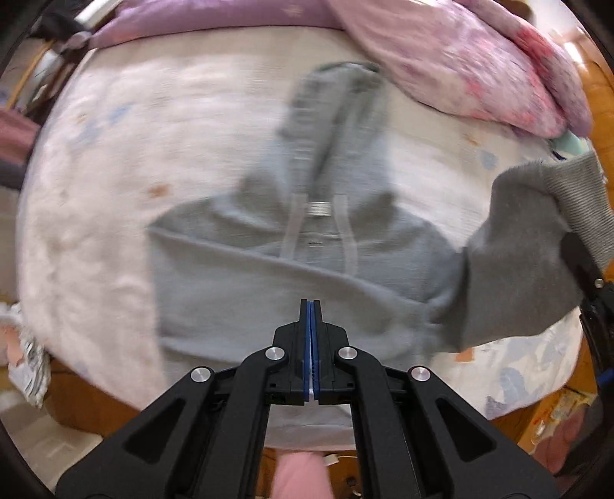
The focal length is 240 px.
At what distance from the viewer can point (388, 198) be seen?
0.352 metres

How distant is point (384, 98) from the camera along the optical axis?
376 millimetres

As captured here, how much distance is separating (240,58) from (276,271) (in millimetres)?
439

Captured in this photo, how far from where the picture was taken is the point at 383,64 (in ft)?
1.213

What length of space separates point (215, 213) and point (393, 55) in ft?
1.532

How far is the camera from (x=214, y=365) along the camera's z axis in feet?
1.118

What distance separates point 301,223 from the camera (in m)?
0.344

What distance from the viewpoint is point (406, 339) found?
359mm

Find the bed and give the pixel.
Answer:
[96, 200]

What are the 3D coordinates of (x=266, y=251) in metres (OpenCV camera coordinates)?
(-0.060, 0.000, 0.348)

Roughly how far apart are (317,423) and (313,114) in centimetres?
53.0

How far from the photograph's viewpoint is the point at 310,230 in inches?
13.67

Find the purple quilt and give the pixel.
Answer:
(461, 58)

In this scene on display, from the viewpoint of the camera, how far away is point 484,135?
0.396m

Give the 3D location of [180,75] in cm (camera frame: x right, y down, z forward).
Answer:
(-27.0, -37.5, 34.9)

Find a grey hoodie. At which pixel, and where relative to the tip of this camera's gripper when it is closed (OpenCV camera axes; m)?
(269,276), offset (-0.057, 0.002, 0.219)

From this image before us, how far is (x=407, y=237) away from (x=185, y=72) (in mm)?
554
